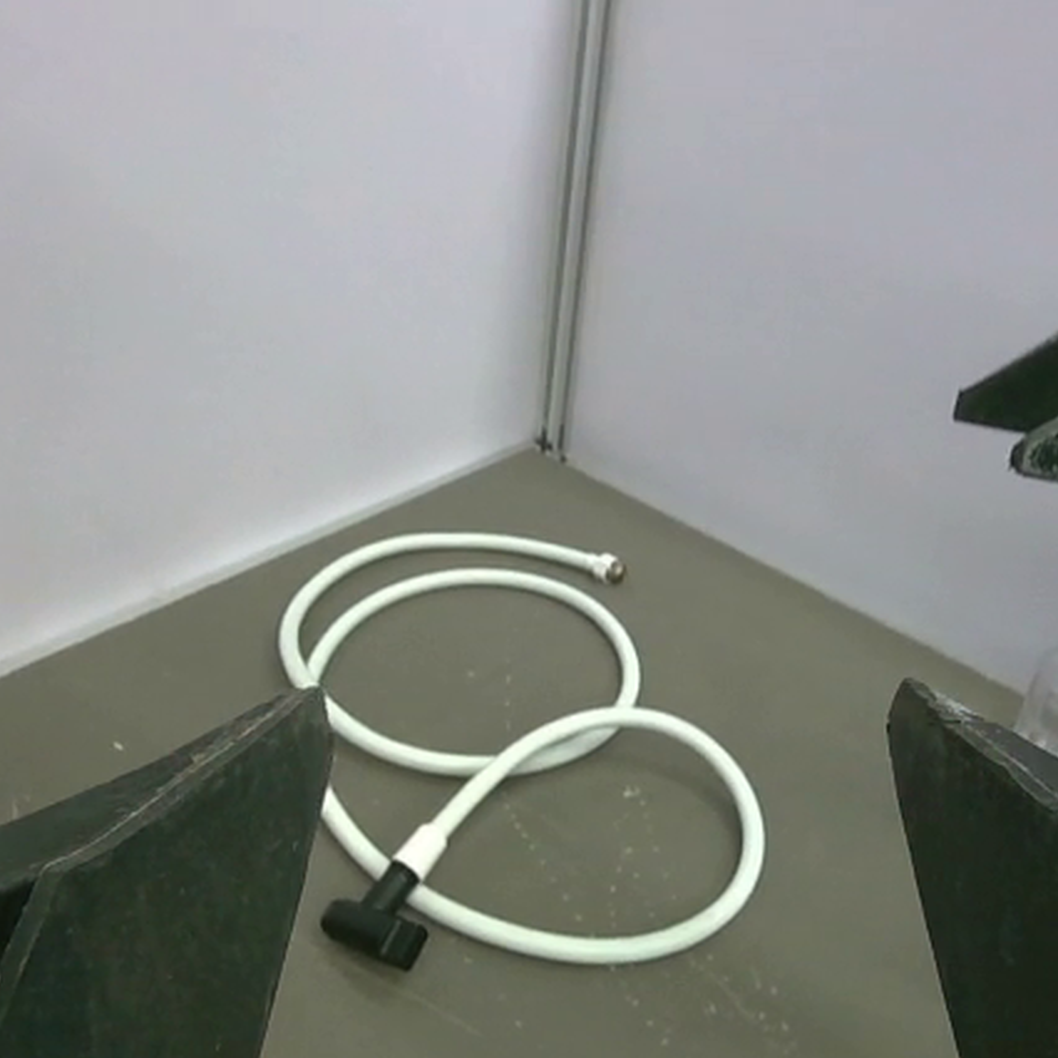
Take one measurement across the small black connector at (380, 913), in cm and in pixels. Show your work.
Actual size ≈ 5.2 cm
Opposite edges: (362, 951), (404, 867)
Size in the image = √((404 - 362)² + (951 - 867)²) = 94 px
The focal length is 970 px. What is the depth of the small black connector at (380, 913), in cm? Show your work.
Distance from the camera = focal length × actual size / size in the image = 970 × 5.2 / 94 = 53.7 cm
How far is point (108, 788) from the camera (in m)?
0.102
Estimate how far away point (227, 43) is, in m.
0.659
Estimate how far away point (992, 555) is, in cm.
83.1
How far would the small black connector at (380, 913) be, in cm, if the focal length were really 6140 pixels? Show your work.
Distance from the camera = focal length × actual size / size in the image = 6140 × 5.2 / 94 = 339.7 cm
